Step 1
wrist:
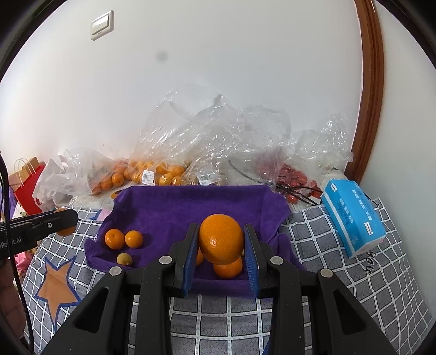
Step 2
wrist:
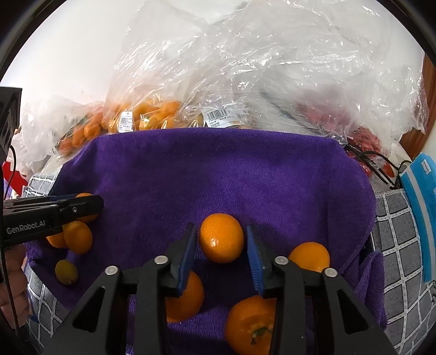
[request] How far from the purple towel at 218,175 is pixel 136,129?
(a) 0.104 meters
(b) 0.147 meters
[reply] b
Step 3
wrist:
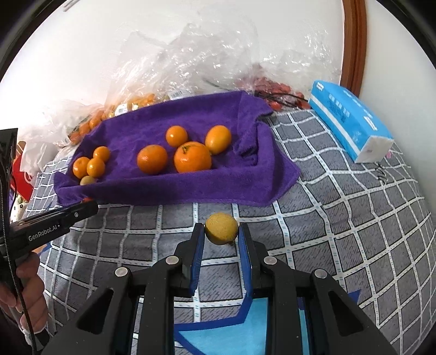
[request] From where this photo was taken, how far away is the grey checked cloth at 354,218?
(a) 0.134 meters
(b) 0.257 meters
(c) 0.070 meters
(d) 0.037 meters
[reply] a
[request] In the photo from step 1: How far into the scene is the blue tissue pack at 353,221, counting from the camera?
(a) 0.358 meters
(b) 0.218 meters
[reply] b
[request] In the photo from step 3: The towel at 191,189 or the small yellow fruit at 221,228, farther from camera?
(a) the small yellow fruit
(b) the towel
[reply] b
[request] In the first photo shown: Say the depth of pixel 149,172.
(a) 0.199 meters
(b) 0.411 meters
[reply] b
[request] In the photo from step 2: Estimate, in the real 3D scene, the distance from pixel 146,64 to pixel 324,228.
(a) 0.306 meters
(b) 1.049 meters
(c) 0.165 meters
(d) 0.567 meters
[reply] a
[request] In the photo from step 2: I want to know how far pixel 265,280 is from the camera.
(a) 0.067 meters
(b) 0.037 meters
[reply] a
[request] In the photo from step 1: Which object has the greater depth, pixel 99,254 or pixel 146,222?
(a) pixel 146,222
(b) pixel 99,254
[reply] a
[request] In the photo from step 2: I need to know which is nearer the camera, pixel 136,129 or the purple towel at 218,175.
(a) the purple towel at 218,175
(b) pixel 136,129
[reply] a
